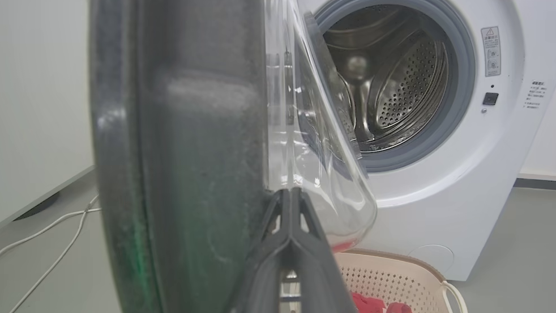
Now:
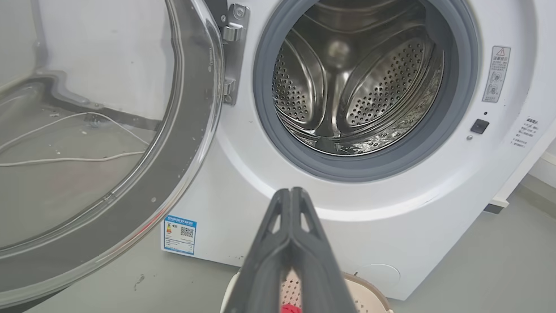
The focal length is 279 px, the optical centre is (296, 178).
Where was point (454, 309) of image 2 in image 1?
[522, 286]
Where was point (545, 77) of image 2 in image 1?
[537, 43]
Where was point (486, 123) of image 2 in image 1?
[496, 94]
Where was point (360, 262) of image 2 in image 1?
[412, 245]
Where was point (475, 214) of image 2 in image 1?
[510, 182]
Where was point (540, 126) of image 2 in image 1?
[548, 86]
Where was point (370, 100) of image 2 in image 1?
[395, 101]
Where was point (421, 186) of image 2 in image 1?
[451, 164]
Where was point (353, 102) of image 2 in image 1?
[380, 106]
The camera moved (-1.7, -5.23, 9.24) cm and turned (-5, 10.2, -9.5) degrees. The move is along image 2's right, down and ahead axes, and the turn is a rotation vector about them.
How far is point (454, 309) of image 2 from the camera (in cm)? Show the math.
Same point in image 1: (522, 286)
Lens distortion: too large to triangulate
Estimated depth ~ 74.6 cm
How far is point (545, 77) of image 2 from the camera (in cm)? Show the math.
Same point in image 1: (537, 43)
Lens distortion: too large to triangulate
Estimated depth ~ 38.8 cm
